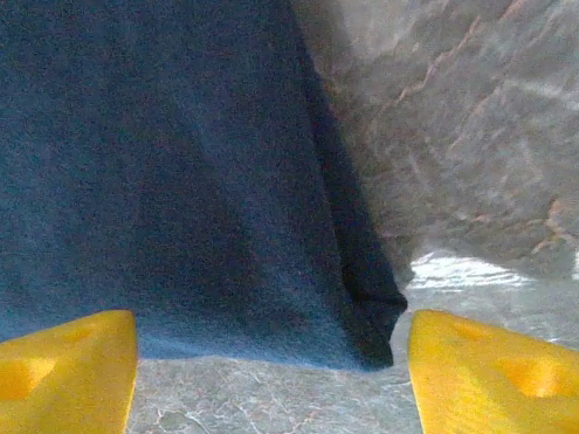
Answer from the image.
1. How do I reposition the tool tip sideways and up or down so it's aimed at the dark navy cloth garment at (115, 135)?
left: 1.6 inches / up: 1.1 inches
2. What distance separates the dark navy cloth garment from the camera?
4.5 inches
